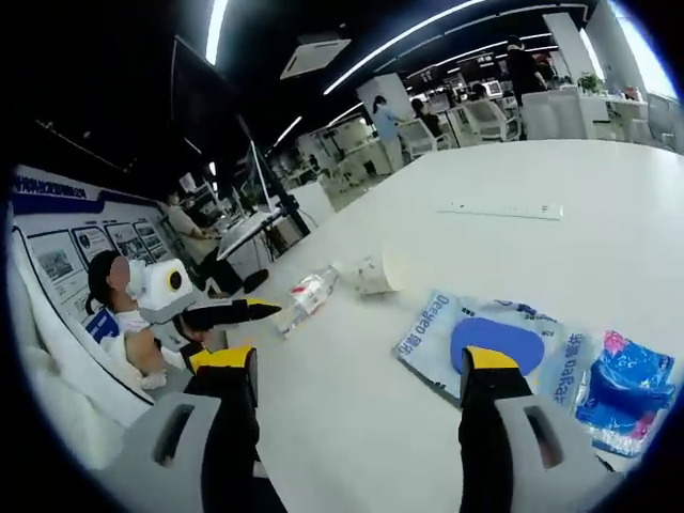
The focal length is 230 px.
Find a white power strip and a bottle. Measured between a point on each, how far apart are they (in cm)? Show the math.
White power strip: pixel (516, 213), depth ≈ 35.0 cm
Bottle: pixel (312, 291), depth ≈ 38.5 cm
Offset across the image ≈ 41.1 cm
Depth offset = 38.5 - 35.0 = 3.5 cm
Distance = √(offset across the image² + depth offset²) = √(41.1² + 3.5²) = 41.2 cm
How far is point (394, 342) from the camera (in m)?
0.269
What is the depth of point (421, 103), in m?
2.639
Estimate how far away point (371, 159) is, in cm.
473.6
